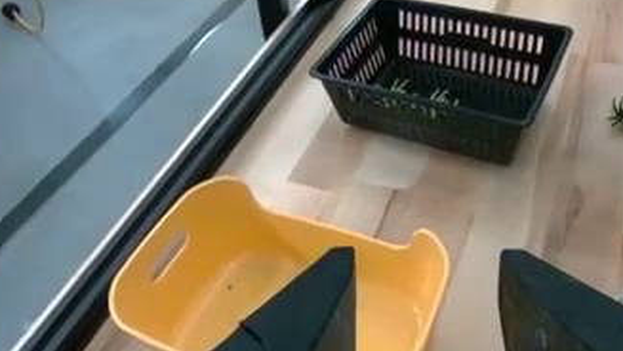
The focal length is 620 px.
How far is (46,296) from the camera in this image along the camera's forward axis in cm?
146.0

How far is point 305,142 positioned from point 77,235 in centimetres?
127.3

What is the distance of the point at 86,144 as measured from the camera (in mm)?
1828

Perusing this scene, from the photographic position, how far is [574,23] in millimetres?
504

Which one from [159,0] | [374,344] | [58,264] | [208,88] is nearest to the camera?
[374,344]

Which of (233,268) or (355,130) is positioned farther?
(355,130)

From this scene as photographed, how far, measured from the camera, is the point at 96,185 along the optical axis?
5.557 feet

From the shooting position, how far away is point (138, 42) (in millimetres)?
2177

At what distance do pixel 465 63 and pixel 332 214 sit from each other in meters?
0.168

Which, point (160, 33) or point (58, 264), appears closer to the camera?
point (58, 264)

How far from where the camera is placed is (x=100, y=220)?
1.602m

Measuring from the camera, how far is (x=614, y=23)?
0.498 metres

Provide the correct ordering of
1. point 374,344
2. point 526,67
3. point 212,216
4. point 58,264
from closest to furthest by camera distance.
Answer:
point 374,344
point 212,216
point 526,67
point 58,264

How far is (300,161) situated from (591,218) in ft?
0.650

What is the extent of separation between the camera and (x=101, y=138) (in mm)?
1838

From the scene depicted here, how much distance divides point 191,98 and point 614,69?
156.4cm

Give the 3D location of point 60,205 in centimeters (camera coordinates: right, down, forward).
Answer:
(-64.7, 7.6, 167.1)

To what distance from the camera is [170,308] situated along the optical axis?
34.6 centimetres

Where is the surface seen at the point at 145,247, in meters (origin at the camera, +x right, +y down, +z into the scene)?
(-0.085, 0.037, 0.331)

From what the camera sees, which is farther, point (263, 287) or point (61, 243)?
point (61, 243)

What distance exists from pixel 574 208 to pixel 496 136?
0.066m

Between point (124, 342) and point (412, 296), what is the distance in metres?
0.164

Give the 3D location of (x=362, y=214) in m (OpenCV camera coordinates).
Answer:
(0.034, 0.025, 0.396)
